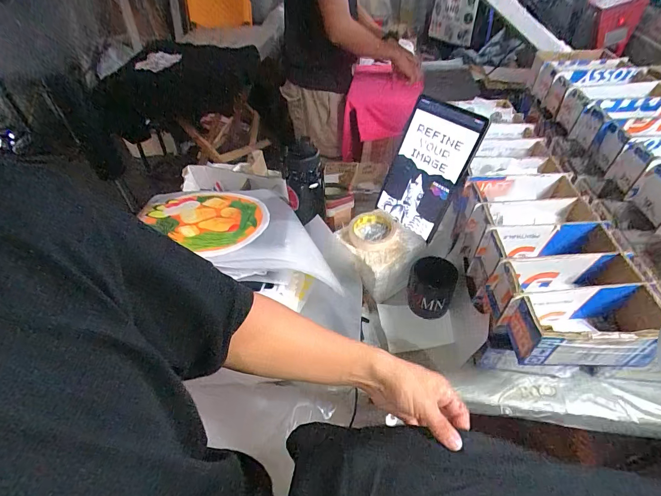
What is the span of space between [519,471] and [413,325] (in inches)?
12.04

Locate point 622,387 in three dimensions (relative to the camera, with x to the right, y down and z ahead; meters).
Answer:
(0.475, 0.227, 0.566)

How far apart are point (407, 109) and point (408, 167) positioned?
0.750m

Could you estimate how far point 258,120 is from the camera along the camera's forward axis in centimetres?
234.2

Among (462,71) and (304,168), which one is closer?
(304,168)

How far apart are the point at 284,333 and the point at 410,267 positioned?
14.27 inches

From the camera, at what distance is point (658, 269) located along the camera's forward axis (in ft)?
1.768

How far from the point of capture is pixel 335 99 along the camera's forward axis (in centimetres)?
124.2

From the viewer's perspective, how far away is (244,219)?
65.1 cm

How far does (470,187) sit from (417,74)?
127.5 cm

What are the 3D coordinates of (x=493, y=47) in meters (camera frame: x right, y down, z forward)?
(0.925, -1.140, 1.978)

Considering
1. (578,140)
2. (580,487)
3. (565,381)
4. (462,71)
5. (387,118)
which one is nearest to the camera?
(580,487)

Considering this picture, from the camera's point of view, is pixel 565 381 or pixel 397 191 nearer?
pixel 565 381

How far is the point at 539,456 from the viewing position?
389 millimetres

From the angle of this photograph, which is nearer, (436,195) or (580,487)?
(580,487)

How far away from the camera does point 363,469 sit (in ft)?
1.272

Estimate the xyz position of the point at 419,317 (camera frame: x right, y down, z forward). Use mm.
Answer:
(175, 136, 681)

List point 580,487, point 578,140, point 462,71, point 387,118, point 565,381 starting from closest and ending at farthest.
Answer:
point 580,487, point 565,381, point 578,140, point 387,118, point 462,71

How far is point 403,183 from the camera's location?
28.21 inches

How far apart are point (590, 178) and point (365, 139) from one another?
0.884 m

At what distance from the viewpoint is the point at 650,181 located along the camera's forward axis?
1.665 feet

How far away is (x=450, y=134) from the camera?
633mm

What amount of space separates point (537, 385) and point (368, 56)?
133.3 cm
